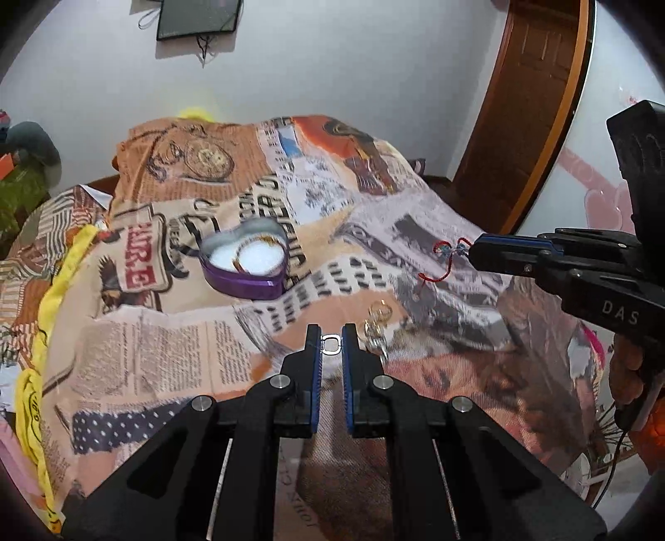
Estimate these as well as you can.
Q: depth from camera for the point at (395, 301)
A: The image puts the point at (395, 301) at a depth of 22.0 cm.
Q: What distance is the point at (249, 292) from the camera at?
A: The distance between the lens and the point at (249, 292) is 24.2 cm.
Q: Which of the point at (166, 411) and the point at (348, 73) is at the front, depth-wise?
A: Of the point at (166, 411) and the point at (348, 73), nearest the camera position is the point at (166, 411).
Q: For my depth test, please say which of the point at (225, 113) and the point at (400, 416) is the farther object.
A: Of the point at (225, 113) and the point at (400, 416), the more distant from the viewpoint is the point at (225, 113).
